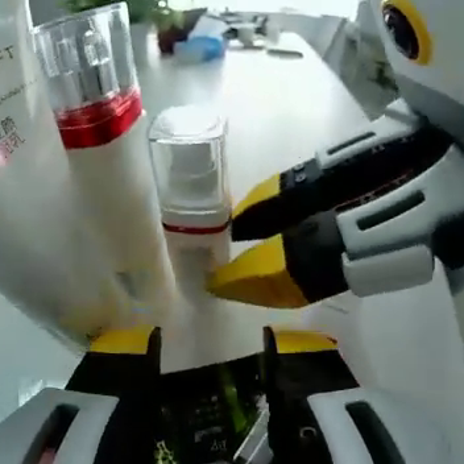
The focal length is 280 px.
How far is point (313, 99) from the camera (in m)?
0.44
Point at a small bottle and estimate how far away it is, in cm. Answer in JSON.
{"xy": [187, 135], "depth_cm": 9.2}
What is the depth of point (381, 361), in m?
0.13
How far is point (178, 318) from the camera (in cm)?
16.5
